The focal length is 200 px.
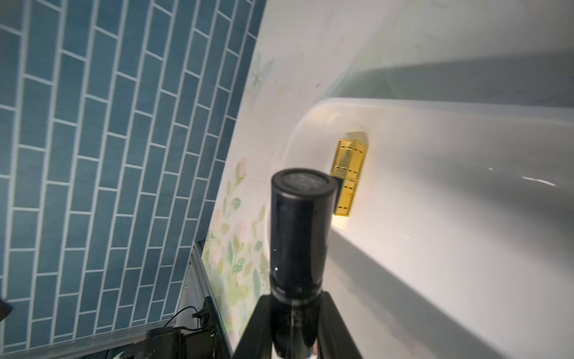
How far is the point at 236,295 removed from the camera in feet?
1.278

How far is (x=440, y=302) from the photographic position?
0.150 m

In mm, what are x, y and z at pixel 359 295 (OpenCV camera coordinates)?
(69, 100, 198)

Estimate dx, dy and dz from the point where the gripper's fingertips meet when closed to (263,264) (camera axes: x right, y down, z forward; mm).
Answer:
(-45, 71, 241)

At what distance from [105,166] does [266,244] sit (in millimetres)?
437

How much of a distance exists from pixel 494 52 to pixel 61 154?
0.691 m

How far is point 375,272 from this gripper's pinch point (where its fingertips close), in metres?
0.126

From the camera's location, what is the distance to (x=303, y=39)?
13.32 inches

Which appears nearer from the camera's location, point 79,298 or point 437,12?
point 437,12

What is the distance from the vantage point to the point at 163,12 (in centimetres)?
44.5

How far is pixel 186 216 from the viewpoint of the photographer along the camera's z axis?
617mm

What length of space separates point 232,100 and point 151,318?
2.305 feet

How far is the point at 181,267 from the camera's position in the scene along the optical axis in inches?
26.01

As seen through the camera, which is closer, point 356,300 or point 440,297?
point 440,297

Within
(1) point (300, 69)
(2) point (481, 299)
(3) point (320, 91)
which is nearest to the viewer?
(2) point (481, 299)

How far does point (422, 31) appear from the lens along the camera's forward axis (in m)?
0.190

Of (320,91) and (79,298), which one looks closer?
(320,91)

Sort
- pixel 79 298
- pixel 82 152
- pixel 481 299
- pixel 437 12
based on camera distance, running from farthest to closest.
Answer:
pixel 79 298, pixel 82 152, pixel 437 12, pixel 481 299

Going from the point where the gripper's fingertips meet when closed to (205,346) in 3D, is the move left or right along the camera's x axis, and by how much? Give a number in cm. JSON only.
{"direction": "left", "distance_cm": 16.4}

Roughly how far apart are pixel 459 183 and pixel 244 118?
1.435 ft

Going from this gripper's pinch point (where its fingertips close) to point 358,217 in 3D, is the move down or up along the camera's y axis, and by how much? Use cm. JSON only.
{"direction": "up", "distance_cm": 2.0}

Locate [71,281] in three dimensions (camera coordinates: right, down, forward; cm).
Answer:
(-54.8, 22.2, 50.5)

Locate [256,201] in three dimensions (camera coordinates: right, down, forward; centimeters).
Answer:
(-6.4, 2.8, 38.4)

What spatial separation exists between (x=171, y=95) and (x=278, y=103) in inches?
12.23

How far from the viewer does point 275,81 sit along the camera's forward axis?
39.2cm

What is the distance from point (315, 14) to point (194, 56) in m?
0.333

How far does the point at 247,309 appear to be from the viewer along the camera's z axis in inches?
13.86
